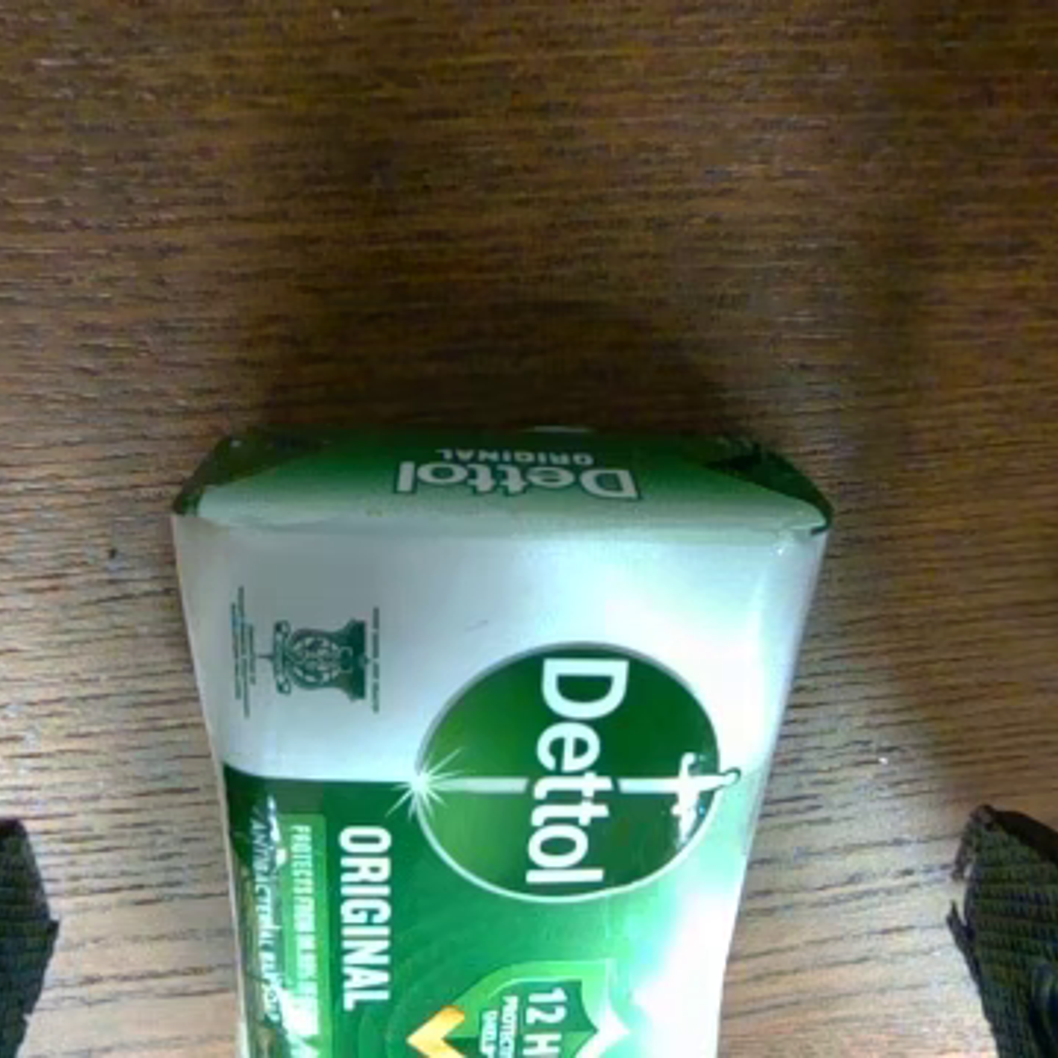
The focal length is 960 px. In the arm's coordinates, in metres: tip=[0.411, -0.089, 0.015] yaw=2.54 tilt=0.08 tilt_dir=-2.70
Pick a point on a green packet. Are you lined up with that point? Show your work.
Green packet: pixel (495, 606)
Where the gripper would land: (505, 868)
Error right in the image ≈ -0.001 m
Error up in the image ≈ 0.031 m
Image right, in the arm's axes = (cos(yaw), sin(yaw)) = (cos(2.54), sin(2.54)) = (-0.824, 0.566)
Image up, in the arm's axes = (-sin(yaw), cos(yaw)) = (-0.566, -0.824)
Move = error right * image right + error up * image up = -0.001 * (-0.824, 0.566) + 0.031 * (-0.566, -0.824) = (-0.017, -0.026) m
Goal = tip + move = (0.411, -0.089) + (-0.017, -0.026) = (0.394, -0.115) m
Distance to move = sqrt((-0.017)^2 + (-0.026)^2) = 0.031 m
Lined up (within 0.02 m)? 0.031 >= 0.02, so no
